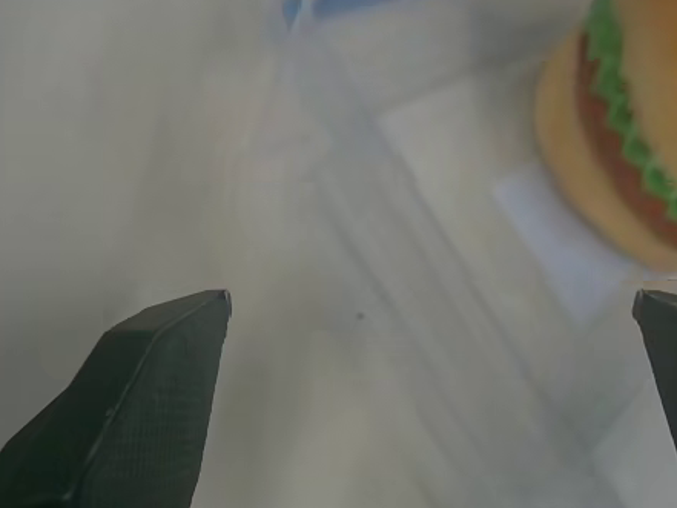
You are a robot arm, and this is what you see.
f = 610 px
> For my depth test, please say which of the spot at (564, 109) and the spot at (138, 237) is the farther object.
spot at (564, 109)
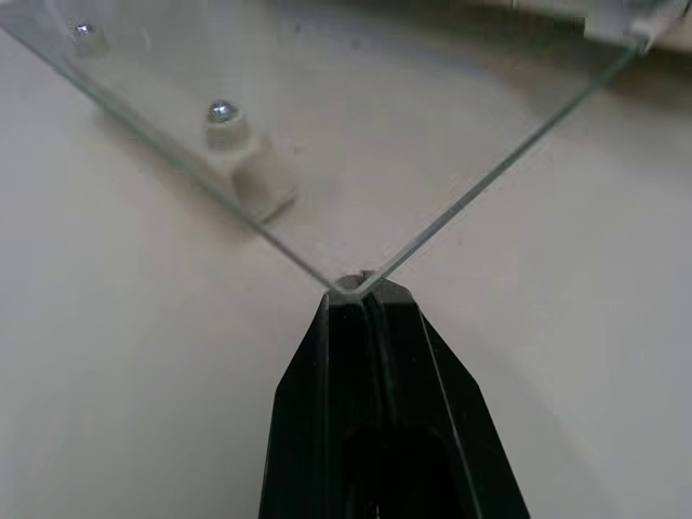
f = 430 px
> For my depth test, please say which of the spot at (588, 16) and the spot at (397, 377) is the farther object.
spot at (588, 16)
